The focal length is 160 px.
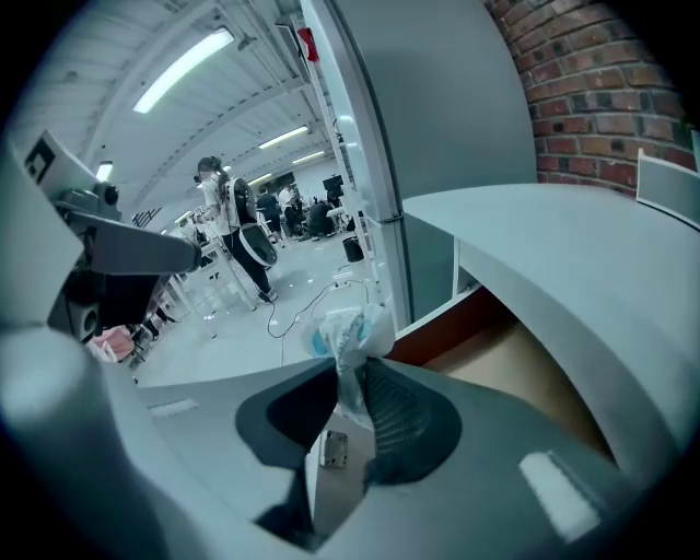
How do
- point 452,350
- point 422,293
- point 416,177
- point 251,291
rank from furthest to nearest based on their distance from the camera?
point 251,291, point 422,293, point 416,177, point 452,350

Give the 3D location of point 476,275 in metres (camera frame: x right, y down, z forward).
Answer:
(0.137, -0.003, 0.160)

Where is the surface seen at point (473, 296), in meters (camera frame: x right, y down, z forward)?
(0.170, 0.028, 0.205)

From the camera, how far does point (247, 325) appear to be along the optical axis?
130.5 cm

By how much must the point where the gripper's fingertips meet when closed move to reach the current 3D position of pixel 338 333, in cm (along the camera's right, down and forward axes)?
(-0.3, -1.8, -0.8)

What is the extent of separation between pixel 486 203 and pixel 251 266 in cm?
170.8

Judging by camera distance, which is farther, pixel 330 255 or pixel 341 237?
pixel 341 237

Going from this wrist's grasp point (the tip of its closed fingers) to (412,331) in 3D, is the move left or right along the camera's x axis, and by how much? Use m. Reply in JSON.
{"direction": "right", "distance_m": 0.096}

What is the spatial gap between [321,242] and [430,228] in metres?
2.849

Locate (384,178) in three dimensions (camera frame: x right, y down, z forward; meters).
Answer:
(0.064, -0.208, 0.313)

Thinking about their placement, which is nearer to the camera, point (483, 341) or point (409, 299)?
point (483, 341)

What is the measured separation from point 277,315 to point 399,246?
1287 mm

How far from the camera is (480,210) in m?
0.107

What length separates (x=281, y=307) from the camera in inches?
55.80

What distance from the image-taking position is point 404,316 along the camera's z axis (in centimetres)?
50.2

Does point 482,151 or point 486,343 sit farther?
point 482,151

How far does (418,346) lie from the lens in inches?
9.84

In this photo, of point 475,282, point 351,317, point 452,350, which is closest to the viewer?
point 351,317

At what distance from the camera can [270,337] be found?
3.659 feet

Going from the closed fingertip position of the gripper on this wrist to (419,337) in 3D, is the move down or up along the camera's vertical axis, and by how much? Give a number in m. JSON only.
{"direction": "down", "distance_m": 0.041}

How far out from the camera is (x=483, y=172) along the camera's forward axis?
300mm

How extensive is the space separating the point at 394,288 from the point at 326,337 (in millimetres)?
366

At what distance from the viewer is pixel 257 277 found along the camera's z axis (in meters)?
1.483

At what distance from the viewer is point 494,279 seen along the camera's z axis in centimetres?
12.8

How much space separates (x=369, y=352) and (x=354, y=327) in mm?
19

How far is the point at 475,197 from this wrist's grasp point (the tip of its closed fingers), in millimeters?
196

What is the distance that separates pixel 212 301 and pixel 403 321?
273.9 centimetres
